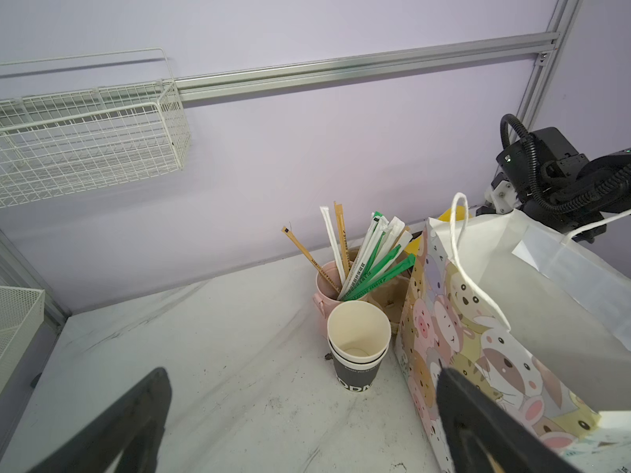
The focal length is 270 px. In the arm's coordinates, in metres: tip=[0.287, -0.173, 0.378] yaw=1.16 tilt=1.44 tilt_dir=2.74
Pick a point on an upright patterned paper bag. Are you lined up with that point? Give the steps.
Upright patterned paper bag: pixel (467, 327)
Going straight down, the gripper lands: below the image
Error right in the image ≈ 0.143 m
Error up in the image ≈ 0.106 m
Image right, in the arm's axes = (cos(yaw), sin(yaw)) = (cos(1.16), sin(1.16)) = (0.399, 0.917)
Image up, in the arm's axes = (-sin(yaw), cos(yaw)) = (-0.917, 0.399)
Move = error right × image right + error up × image up = 0.143 × (0.399, 0.917) + 0.106 × (-0.917, 0.399) = (-0.040, 0.173) m
Target = tip + move = (0.287, -0.173) + (-0.040, 0.173) = (0.247, 0.000) m
Length of the move = √((-0.040)² + 0.173²) = 0.178 m
Lined up (within 0.02 m)? 0.178 ≥ 0.02, so no
